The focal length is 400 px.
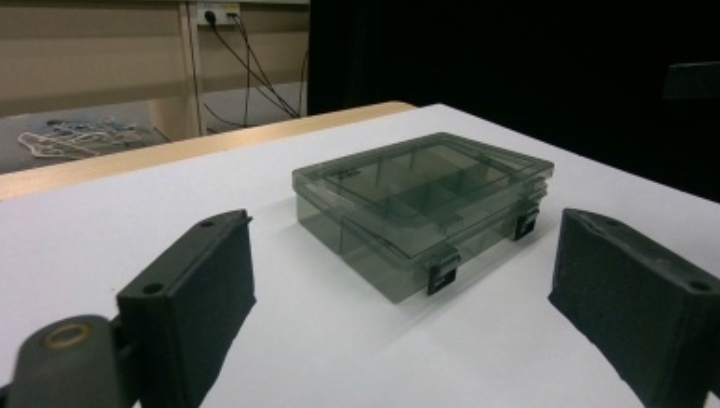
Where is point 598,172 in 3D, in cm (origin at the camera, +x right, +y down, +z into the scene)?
(31.0, -4.1, 51.4)

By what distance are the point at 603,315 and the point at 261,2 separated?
1827 mm

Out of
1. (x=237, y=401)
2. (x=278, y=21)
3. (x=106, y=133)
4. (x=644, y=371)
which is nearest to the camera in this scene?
(x=644, y=371)

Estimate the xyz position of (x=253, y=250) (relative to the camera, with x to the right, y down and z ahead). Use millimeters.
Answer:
(-82, 36, 315)

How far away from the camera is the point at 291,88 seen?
217.3 centimetres

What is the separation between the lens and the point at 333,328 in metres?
0.255

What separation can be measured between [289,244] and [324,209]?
0.046m

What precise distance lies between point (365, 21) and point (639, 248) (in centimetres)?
149.1

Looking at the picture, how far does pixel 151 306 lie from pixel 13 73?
164.4 centimetres

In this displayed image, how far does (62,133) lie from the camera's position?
191.7 cm

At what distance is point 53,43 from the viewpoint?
1293 mm

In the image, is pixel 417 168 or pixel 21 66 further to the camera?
pixel 21 66

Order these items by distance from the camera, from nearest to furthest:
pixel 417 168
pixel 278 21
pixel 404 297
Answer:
pixel 404 297
pixel 417 168
pixel 278 21

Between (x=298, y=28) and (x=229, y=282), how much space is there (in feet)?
6.282

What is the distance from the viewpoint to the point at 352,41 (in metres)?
1.464

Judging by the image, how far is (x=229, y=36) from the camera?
1.629 m

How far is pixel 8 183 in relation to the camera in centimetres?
39.8

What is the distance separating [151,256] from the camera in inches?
11.70

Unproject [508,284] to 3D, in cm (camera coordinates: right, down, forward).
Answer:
(11.5, 6.2, 30.7)

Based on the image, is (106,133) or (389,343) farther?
(106,133)

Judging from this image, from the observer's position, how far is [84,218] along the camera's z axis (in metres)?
0.326

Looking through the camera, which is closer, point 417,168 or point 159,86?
point 417,168

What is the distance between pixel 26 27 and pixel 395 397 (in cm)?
158.1
